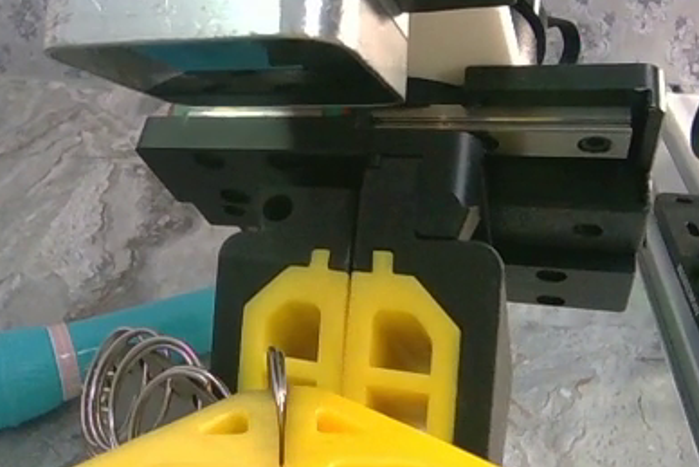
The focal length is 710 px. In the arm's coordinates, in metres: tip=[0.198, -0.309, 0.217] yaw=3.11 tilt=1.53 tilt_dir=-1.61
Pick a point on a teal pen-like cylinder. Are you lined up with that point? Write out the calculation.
Teal pen-like cylinder: at (42, 372)
Spot straight below the gripper: below the picture
Gap right in the picture ~ -0.114 m
Gap up in the picture ~ 0.178 m
Picture right, in the arm's axes = (cos(yaw), sin(yaw)) = (cos(3.11), sin(3.11)) = (-1.000, 0.032)
Picture up, in the arm's axes = (-sin(yaw), cos(yaw)) = (-0.032, -1.000)
Move = gap right * picture right + gap up * picture up = -0.114 * (-1.000, 0.032) + 0.178 * (-0.032, -1.000) = (0.108, -0.182) m
Target = tip + move = (0.198, -0.309) + (0.108, -0.182) = (0.306, -0.491) m
Length of the move = sqrt(0.108**2 + (-0.182)**2) = 0.212 m
Lined up (within 0.02 m)? 0.212 >= 0.02, so no
